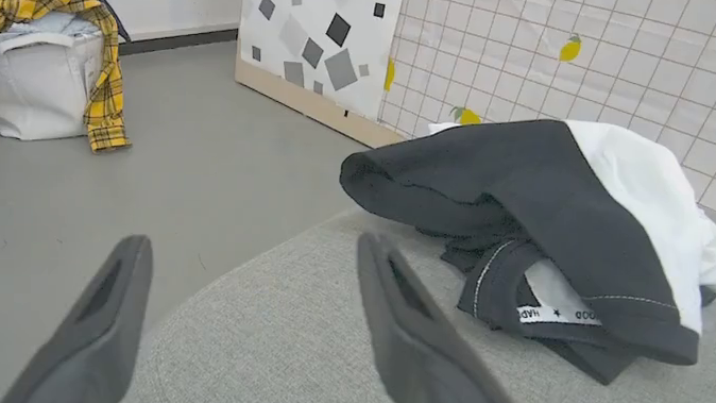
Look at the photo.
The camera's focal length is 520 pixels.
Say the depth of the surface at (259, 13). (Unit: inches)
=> about 56.5 inches
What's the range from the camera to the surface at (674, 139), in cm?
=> about 96.8 centimetres
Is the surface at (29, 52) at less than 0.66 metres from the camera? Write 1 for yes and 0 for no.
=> 0
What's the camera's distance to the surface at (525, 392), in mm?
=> about 288 millimetres
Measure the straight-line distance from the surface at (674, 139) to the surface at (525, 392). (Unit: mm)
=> about 818 millimetres
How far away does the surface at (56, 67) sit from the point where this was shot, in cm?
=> about 102.6 centimetres
